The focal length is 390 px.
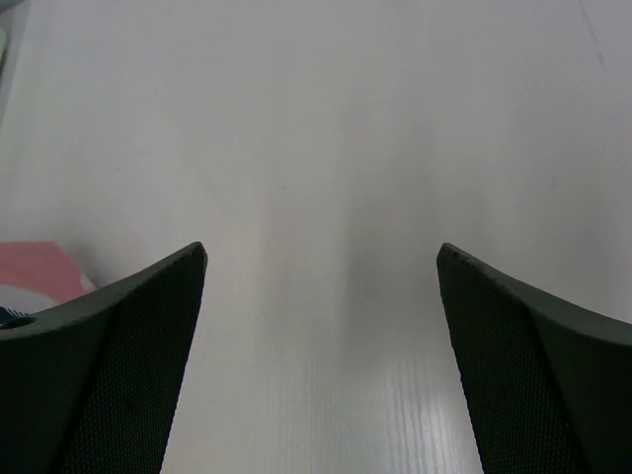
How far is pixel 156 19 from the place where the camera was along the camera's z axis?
513 mm

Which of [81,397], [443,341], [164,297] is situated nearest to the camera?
[81,397]

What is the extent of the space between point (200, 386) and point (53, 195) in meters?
0.325

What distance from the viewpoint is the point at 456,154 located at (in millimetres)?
288

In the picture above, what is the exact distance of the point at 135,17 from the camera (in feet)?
1.746

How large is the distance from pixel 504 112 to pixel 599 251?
118 mm

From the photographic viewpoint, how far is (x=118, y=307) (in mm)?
85

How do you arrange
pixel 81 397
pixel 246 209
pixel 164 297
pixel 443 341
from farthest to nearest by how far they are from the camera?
pixel 246 209 > pixel 443 341 > pixel 164 297 > pixel 81 397

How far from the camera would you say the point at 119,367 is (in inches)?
3.32

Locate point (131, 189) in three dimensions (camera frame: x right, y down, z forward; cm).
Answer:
(-20.1, -6.0, 41.6)

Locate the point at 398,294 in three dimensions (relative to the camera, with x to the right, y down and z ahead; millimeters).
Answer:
(53, 34, 268)

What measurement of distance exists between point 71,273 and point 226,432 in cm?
22.3

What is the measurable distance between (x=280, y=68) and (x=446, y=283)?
1.091 feet

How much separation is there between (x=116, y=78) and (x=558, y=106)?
50.0cm

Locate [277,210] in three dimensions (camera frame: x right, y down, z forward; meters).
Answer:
(-0.036, -0.029, 0.332)

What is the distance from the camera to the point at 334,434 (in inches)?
9.88

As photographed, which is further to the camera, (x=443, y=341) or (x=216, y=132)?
(x=216, y=132)

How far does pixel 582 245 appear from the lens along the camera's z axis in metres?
0.235

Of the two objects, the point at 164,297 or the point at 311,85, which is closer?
the point at 164,297

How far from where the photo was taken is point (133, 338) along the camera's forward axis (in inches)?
3.55

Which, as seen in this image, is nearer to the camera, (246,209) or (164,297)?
(164,297)

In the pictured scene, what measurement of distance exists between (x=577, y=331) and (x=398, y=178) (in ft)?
0.793

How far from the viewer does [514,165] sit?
26.8 centimetres
